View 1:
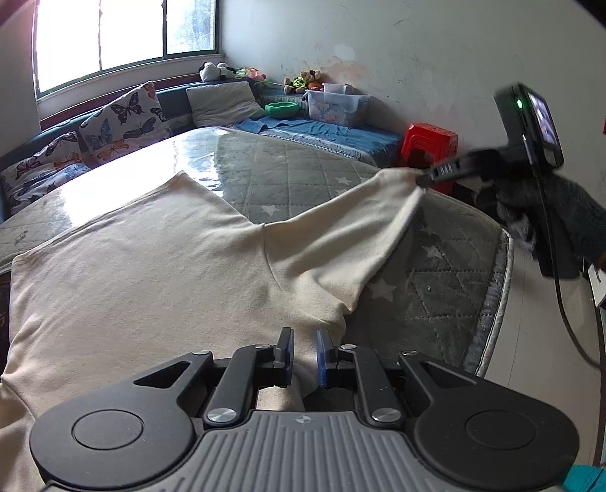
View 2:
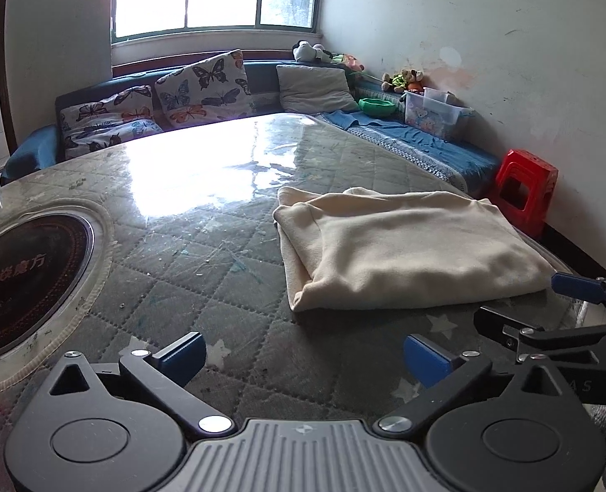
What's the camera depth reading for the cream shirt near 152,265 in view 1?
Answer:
0.23 m
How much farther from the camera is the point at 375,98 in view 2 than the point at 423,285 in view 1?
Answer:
1.95 m
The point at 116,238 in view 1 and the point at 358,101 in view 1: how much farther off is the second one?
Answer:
1.42 m
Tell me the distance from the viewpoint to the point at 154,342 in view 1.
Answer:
0.17 m
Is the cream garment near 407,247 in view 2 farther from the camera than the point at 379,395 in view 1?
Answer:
yes
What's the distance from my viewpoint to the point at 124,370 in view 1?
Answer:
0.15 m
